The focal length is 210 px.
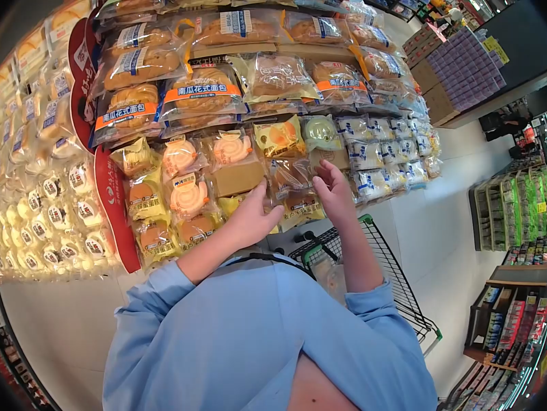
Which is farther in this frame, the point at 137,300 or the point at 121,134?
the point at 121,134

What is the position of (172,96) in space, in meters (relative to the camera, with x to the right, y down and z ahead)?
(-0.174, -0.187, 0.297)

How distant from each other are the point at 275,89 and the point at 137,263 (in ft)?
1.541

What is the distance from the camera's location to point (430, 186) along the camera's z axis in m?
1.875

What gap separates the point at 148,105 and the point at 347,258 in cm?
49.3

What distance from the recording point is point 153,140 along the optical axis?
0.411 meters

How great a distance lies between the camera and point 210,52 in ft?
1.088

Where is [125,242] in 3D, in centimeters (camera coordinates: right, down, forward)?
(-31.7, 8.1, 36.7)

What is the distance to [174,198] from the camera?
0.404 m

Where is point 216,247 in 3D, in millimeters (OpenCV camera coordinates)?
(-95, 70, 340)

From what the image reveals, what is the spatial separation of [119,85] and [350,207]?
0.523 metres

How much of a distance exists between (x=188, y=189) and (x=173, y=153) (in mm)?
90

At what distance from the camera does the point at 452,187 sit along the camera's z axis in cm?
194.3

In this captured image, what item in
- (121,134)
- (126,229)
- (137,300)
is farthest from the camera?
(126,229)

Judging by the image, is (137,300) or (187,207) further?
(187,207)

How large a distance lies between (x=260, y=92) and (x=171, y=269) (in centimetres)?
35.2

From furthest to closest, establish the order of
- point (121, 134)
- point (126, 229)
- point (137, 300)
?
1. point (126, 229)
2. point (121, 134)
3. point (137, 300)

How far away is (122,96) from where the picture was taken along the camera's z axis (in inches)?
11.19

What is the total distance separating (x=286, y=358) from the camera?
191 mm

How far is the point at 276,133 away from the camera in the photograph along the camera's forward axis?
18.18 inches

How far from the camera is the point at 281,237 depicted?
1.534 meters

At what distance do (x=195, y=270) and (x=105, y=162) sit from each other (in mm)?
293
